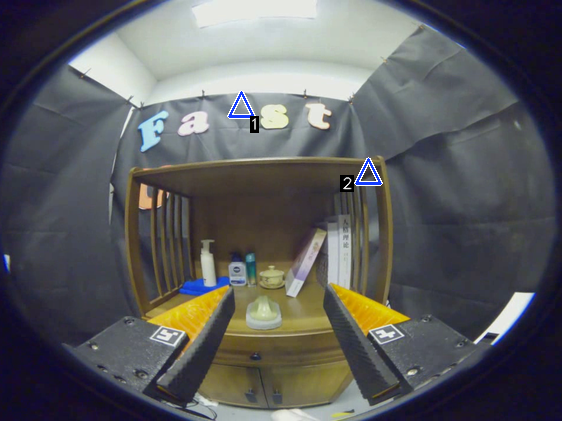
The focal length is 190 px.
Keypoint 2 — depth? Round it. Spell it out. Thirty-seven centimetres.
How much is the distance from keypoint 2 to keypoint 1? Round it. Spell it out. One hundred ten centimetres.
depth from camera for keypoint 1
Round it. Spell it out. One hundred six centimetres.
